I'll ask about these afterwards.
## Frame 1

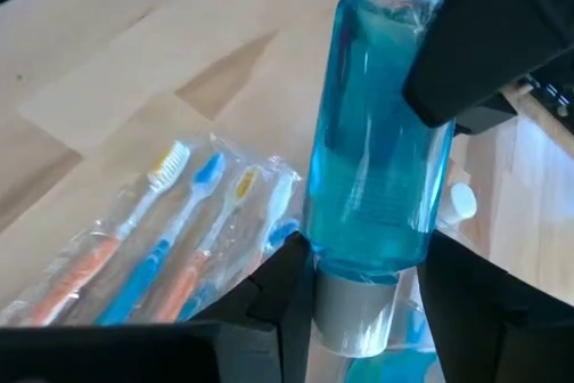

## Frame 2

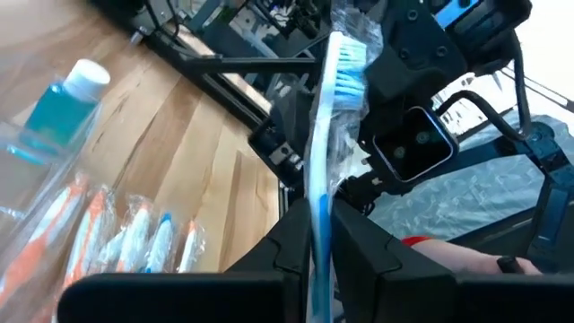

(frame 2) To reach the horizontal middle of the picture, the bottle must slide right.
